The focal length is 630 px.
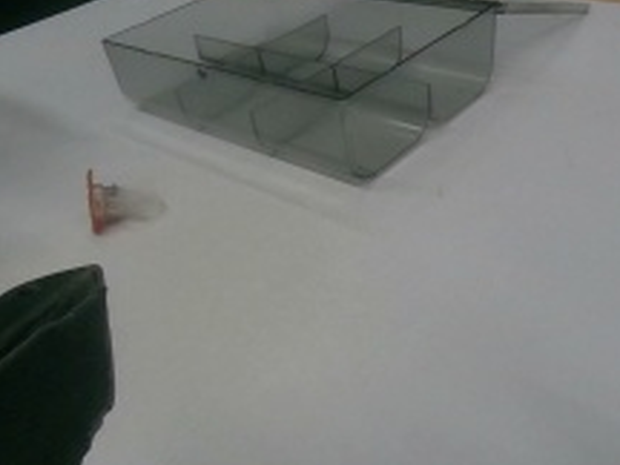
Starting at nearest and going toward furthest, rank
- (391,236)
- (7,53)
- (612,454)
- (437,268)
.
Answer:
(612,454) → (437,268) → (391,236) → (7,53)

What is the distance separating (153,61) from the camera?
1.103 ft

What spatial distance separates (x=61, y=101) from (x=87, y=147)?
79mm

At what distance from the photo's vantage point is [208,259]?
0.837 ft

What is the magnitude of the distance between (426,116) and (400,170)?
0.122ft

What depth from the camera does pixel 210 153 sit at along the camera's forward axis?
328 mm

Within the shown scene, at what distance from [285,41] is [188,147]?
0.413 feet

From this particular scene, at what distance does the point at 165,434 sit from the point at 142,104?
0.788 feet

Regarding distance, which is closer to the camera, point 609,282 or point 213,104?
point 609,282

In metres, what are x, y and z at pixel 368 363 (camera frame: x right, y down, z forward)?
(0.019, 0.042, 0.197)

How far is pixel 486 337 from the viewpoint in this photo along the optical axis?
0.20 m

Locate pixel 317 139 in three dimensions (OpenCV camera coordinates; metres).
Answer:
(0.004, -0.041, 0.278)

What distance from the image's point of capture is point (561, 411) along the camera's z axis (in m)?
0.17

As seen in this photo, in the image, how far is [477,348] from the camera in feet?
0.63

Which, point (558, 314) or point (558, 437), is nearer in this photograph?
point (558, 437)

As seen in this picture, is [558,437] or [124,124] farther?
[124,124]

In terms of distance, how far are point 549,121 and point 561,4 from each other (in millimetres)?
159

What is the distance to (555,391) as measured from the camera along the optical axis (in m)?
0.18

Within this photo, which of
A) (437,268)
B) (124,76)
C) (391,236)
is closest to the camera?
(437,268)

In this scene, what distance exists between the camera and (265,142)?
0.31 m

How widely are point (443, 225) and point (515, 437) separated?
3.97 inches

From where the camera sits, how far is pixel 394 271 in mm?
230

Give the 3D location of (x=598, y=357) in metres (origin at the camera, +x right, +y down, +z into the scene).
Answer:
(0.087, 0.038, 0.182)
